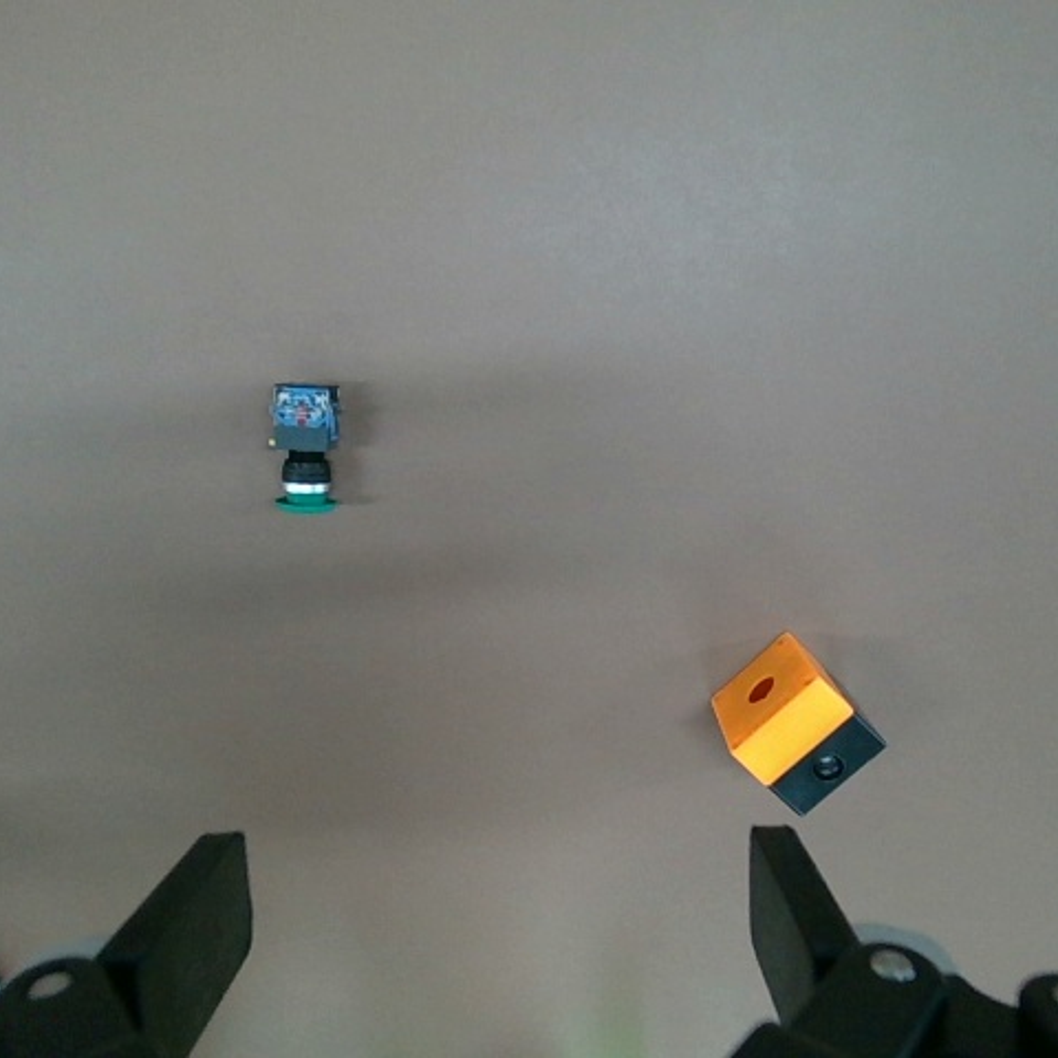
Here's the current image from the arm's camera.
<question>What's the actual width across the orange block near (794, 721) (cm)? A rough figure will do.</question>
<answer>9 cm.</answer>
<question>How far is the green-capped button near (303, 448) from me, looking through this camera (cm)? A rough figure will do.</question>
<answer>51 cm.</answer>
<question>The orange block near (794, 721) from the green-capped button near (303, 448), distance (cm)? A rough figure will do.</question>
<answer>34 cm.</answer>
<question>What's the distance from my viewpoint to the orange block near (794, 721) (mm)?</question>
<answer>507 mm.</answer>
